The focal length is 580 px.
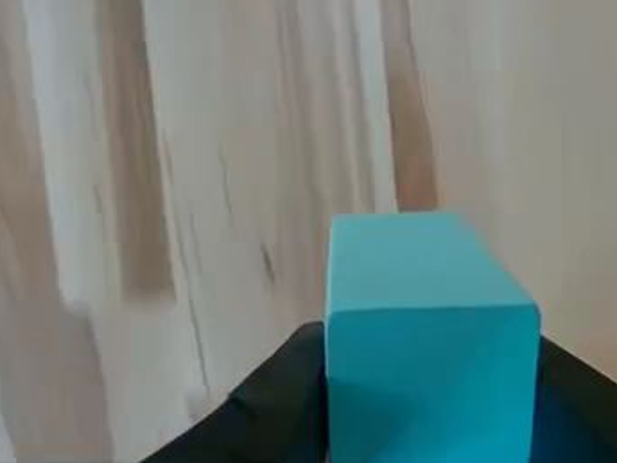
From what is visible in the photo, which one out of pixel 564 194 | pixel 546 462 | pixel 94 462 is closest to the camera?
pixel 546 462

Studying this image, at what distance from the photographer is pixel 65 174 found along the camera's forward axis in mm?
232

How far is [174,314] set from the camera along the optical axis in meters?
0.231

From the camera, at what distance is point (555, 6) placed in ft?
0.700

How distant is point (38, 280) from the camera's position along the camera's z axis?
0.771 feet

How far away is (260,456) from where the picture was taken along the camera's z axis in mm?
61

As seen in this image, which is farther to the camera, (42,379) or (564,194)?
(42,379)

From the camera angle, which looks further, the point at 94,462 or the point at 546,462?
the point at 94,462

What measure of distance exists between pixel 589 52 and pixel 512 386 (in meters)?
0.180

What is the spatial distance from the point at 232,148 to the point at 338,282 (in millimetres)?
145

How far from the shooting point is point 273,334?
0.229m

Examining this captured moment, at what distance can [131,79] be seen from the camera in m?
0.228

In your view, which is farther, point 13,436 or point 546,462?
point 13,436

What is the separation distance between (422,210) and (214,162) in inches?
3.21

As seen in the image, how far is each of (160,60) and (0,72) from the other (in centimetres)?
6.1

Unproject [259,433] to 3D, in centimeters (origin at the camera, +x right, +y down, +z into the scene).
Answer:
(-0.5, 2.3, 6.6)

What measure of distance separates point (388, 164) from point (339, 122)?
0.024 meters

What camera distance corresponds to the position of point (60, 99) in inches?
9.09

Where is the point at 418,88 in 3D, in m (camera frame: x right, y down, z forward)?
(0.042, -0.054, 0.219)

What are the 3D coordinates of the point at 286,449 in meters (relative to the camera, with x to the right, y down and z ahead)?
(-0.002, 0.024, 0.063)

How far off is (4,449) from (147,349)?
2.82 inches

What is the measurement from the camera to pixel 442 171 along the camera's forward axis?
0.220m

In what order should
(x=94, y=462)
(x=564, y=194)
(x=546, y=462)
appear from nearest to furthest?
(x=546, y=462) < (x=564, y=194) < (x=94, y=462)
